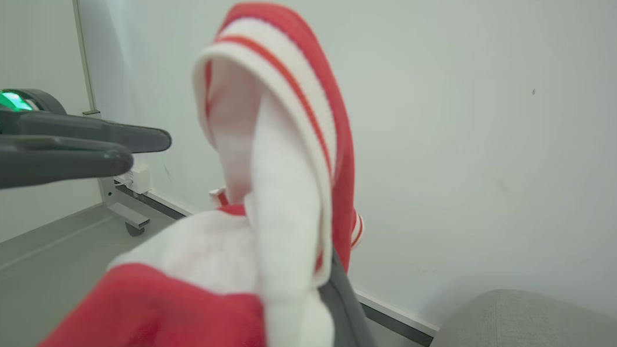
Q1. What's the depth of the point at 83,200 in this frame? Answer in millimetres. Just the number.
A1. 837

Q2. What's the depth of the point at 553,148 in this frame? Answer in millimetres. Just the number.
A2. 455

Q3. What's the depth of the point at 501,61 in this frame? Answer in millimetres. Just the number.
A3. 457

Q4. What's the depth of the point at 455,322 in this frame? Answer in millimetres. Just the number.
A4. 452

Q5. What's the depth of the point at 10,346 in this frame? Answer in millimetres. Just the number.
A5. 522

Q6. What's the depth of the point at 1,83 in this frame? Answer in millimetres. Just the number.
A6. 614

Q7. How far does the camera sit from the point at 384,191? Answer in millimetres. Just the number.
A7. 609

